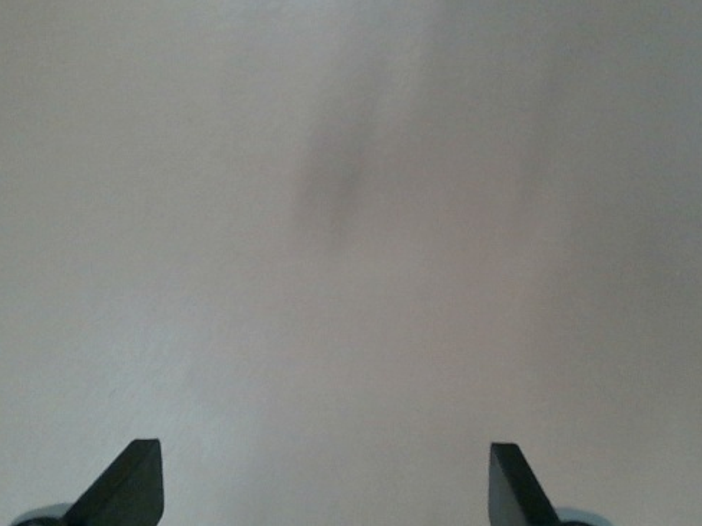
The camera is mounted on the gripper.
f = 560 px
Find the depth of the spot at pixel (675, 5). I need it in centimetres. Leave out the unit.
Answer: 30.5
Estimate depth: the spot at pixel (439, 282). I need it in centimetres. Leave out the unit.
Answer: 31.4
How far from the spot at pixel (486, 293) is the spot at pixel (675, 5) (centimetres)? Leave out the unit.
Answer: 19.6
